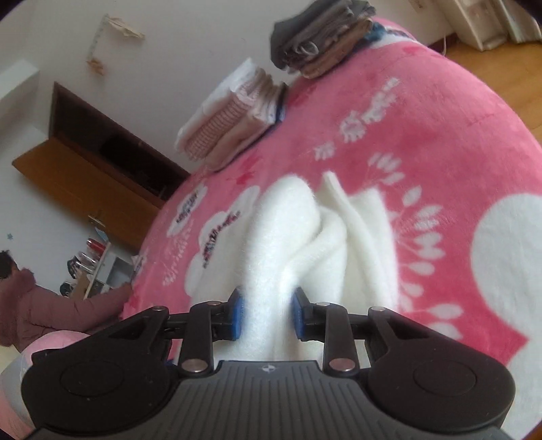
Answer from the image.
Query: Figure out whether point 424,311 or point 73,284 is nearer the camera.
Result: Point 424,311.
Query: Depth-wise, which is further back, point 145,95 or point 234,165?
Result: Point 145,95.
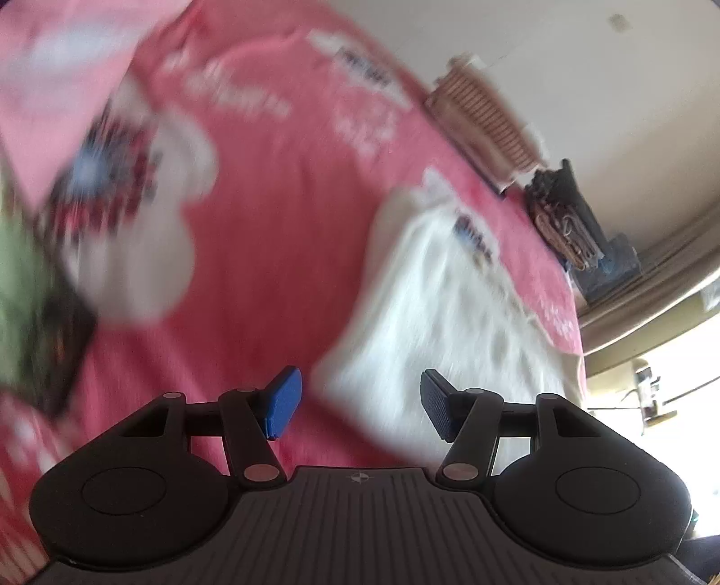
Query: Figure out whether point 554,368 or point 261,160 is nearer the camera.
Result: Point 261,160.
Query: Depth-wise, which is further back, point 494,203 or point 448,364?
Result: Point 494,203.
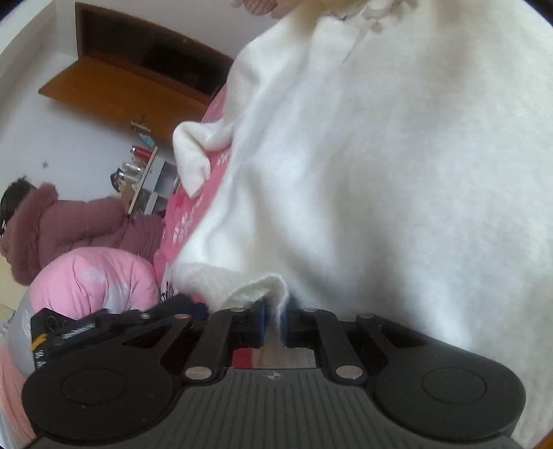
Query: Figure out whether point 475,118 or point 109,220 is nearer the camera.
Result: Point 475,118.
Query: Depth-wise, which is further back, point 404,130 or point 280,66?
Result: Point 280,66.
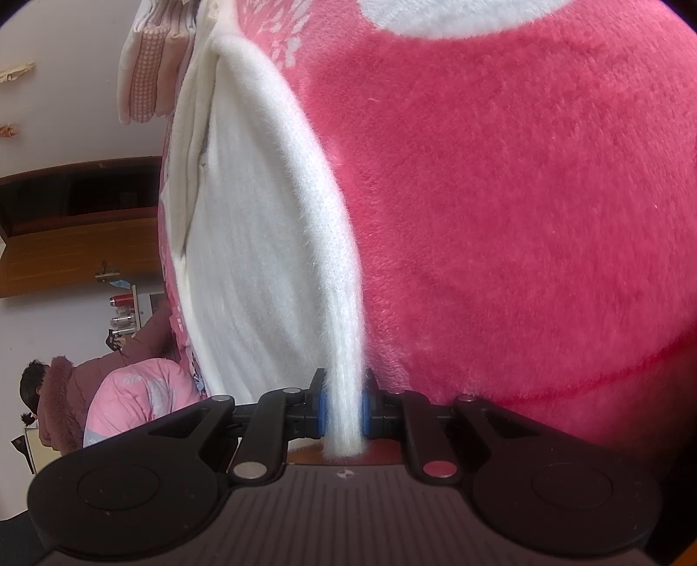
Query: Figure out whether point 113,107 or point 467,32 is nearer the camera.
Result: Point 467,32.
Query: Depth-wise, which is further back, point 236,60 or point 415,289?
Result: Point 236,60.
